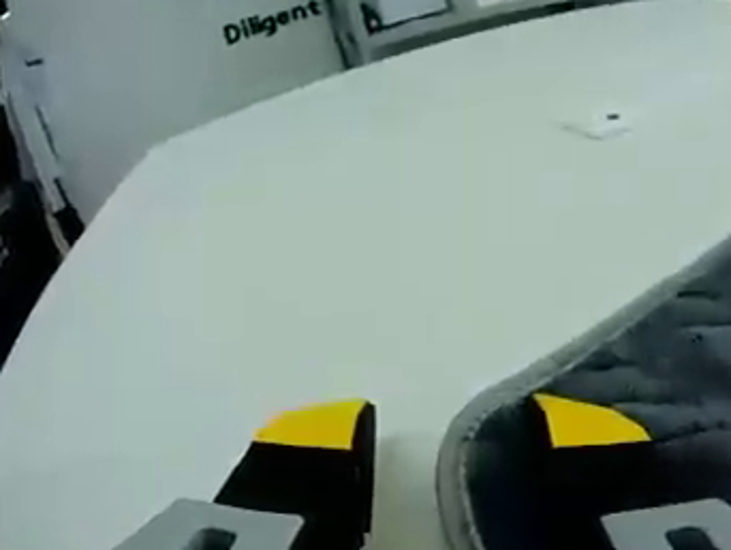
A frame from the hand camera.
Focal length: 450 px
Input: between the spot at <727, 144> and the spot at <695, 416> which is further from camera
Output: The spot at <727, 144>
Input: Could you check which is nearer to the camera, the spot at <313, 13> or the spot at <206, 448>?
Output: The spot at <206, 448>
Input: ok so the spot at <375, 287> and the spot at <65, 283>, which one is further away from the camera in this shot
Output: The spot at <65, 283>
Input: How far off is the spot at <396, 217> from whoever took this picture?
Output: About 25.2 cm
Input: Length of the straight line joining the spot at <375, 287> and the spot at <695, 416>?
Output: About 14.2 cm
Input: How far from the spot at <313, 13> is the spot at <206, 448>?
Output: About 244.5 cm
